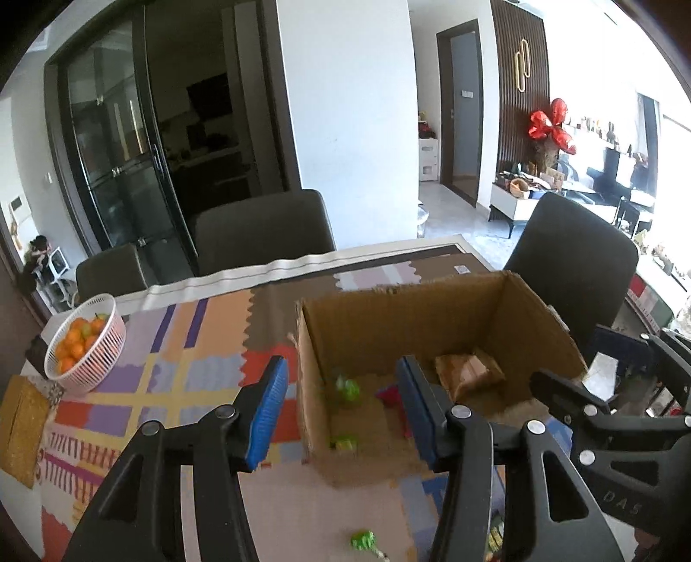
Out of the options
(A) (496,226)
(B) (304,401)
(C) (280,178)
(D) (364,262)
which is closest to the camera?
(B) (304,401)

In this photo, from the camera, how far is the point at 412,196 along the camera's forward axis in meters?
1.322

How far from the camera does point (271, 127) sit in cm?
109.9

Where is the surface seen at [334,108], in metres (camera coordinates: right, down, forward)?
(-0.036, -0.836, 0.989)

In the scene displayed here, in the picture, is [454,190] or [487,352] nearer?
[487,352]

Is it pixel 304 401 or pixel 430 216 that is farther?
pixel 430 216

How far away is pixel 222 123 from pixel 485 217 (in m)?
3.219

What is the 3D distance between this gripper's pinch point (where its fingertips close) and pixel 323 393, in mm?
182

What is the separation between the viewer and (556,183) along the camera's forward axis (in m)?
1.739

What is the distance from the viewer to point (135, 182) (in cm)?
110.8

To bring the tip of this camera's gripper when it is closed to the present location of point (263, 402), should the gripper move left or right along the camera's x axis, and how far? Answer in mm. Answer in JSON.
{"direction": "left", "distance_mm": 28}

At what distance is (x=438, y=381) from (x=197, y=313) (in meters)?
0.455

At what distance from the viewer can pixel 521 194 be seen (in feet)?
5.611

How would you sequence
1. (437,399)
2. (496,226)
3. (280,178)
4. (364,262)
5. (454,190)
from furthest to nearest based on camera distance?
(454,190) → (496,226) → (280,178) → (364,262) → (437,399)

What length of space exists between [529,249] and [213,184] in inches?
129.52

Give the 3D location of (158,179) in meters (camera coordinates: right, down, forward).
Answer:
(-1.024, -0.637, 1.118)

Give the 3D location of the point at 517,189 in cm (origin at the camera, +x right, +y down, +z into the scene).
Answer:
(144.4, -86.3, 171.6)

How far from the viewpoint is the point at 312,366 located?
0.827 ft

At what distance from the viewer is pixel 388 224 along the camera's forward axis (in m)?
1.407

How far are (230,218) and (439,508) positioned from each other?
0.738 m

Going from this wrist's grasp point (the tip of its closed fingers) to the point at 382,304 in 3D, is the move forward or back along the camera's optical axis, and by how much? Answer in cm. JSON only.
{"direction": "forward", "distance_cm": 12.4}

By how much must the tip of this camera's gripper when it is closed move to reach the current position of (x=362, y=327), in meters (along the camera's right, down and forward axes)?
(0.020, 0.000, 0.140)

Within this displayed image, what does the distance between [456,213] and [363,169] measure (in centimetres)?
166.3

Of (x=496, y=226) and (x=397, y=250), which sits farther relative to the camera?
(x=496, y=226)

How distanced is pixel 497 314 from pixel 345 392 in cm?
20.6

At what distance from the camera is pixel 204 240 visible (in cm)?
64.4

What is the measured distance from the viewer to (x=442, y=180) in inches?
125.07
